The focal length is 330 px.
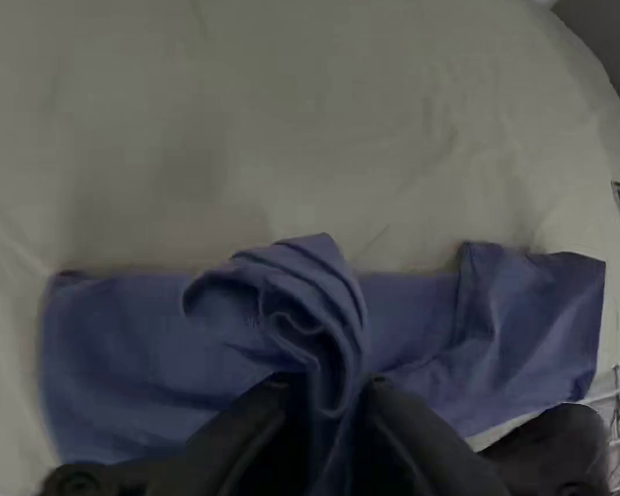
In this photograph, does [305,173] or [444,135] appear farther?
[444,135]

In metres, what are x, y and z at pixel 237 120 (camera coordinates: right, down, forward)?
(-0.055, -0.094, 0.229)

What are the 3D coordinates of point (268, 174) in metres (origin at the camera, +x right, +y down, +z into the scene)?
(-0.029, -0.051, 0.224)

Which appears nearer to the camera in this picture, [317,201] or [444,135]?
[317,201]

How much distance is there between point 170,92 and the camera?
0.218 metres

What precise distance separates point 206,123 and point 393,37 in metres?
0.254

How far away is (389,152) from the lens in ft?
0.873

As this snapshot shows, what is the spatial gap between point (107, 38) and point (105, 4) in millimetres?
61

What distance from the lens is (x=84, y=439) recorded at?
0.130m

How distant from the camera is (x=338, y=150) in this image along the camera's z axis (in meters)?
0.249

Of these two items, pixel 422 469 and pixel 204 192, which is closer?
pixel 422 469

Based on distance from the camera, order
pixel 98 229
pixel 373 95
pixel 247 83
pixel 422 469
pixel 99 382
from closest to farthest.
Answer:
pixel 422 469 < pixel 99 382 < pixel 98 229 < pixel 247 83 < pixel 373 95

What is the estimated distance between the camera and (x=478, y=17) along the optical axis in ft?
1.449

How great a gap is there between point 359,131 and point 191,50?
0.162 m

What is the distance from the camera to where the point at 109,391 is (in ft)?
0.464

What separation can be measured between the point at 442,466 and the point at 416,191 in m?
0.237

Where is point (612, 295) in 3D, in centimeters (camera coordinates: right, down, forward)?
(44.4, 8.1, 34.6)

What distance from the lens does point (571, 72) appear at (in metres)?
0.525

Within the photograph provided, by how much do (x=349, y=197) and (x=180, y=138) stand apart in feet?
0.426

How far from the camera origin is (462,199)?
0.916 ft

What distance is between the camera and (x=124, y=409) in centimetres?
14.1

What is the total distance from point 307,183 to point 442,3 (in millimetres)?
457

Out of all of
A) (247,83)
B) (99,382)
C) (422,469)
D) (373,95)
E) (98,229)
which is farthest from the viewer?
(373,95)
